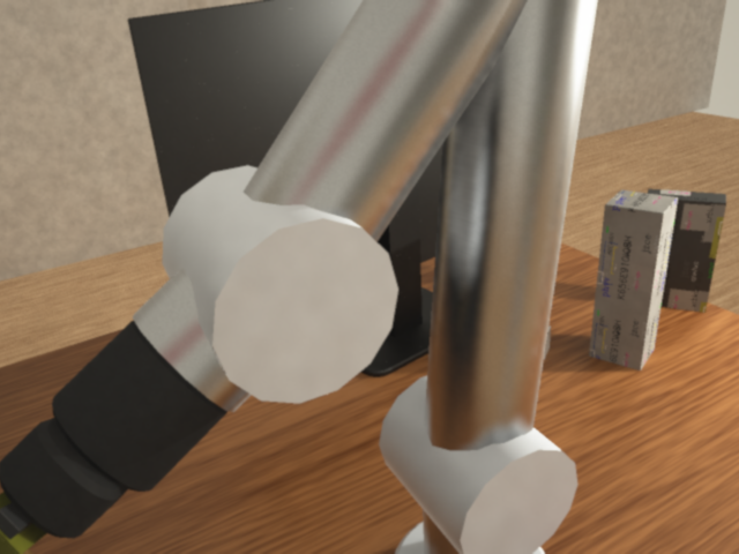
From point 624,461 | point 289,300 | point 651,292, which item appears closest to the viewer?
point 289,300

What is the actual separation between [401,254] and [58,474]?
64.0 cm

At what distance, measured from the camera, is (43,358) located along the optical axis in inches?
38.05

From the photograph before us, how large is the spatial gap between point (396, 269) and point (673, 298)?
41.9 centimetres

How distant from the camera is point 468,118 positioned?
0.377m

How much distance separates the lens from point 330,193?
331 mm

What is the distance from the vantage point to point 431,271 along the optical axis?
115.1 centimetres

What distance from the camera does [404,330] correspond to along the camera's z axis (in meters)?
0.955

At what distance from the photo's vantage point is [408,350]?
0.914 meters

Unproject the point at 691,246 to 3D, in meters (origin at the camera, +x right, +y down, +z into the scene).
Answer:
(0.450, -0.043, 0.945)

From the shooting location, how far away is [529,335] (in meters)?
0.426

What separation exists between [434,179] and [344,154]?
61.9 centimetres

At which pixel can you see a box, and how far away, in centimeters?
(631,276), 81.5 centimeters

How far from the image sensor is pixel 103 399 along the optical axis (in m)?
0.325

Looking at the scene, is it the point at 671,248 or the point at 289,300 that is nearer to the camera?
the point at 289,300

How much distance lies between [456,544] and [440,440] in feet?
0.231

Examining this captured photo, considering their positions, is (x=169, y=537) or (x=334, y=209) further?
(x=169, y=537)

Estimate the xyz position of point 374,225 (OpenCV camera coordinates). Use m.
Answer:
(0.003, -0.028, 0.351)
